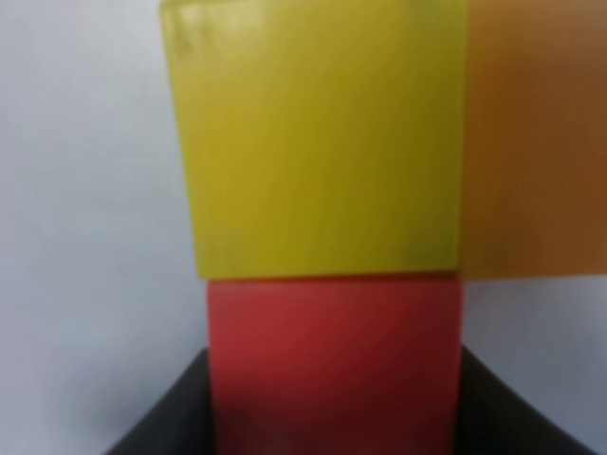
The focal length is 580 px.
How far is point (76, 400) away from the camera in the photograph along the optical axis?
15.3cm

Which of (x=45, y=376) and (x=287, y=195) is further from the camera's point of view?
(x=45, y=376)

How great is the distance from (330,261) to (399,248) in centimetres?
1.2

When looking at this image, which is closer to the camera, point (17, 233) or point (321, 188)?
point (321, 188)

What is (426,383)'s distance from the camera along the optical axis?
0.10 meters

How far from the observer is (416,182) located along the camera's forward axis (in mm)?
93

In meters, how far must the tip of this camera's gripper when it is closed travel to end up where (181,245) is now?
0.05

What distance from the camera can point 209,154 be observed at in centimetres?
9.1

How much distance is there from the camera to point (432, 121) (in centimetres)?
9.0

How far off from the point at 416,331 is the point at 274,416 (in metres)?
0.03

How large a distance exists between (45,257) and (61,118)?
0.03 m

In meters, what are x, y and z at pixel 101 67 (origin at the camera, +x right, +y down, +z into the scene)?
(-0.046, -0.036, 0.130)

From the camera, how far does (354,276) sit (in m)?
0.10

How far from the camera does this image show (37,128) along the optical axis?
0.13 meters

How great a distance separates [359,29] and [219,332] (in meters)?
0.05

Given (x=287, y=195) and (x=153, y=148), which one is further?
(x=153, y=148)

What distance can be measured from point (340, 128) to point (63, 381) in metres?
0.11

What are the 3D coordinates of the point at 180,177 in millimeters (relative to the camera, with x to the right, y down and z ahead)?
(-30, -12, 137)

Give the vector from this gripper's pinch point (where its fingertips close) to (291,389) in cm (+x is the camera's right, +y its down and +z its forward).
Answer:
(-0.5, -0.2, -1.9)

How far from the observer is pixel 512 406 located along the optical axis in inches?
3.69

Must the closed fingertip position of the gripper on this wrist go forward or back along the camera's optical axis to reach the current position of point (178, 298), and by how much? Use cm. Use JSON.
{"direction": "forward", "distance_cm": 2.5}

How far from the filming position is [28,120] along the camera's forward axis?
0.438ft

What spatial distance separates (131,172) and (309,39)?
0.222ft

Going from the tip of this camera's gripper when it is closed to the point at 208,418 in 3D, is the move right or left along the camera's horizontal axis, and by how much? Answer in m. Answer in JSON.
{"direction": "left", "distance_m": 0.021}

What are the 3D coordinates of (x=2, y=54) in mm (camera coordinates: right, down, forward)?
(-67, -39, 129)
